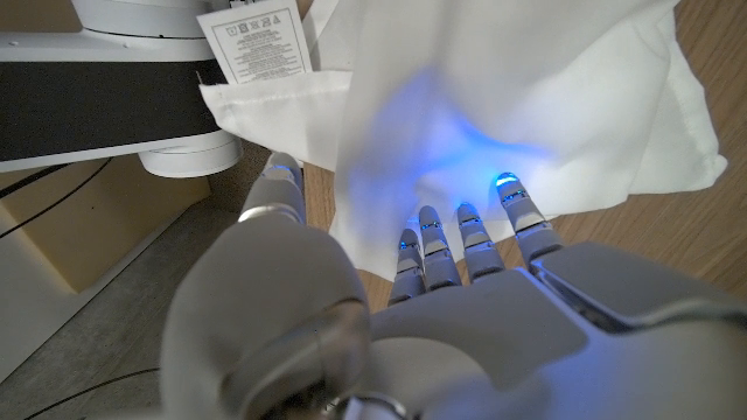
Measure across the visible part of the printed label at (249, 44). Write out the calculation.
True size: about 5.0 cm
Opposite edges: (213, 53), (303, 31)
Size in pixels = sqrt((303 - 213)^2 + (53 - 31)^2) = 93 px
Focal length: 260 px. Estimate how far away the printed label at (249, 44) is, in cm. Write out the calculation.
Distance from the camera = focal length * true size / size in pixels = 260 * 5.0 / 93 = 14.0 cm
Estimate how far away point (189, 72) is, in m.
0.347
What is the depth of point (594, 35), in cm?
12.8
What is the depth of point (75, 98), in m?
0.301
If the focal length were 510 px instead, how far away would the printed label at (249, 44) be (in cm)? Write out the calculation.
Distance from the camera = focal length * true size / size in pixels = 510 * 5.0 / 93 = 27.4 cm
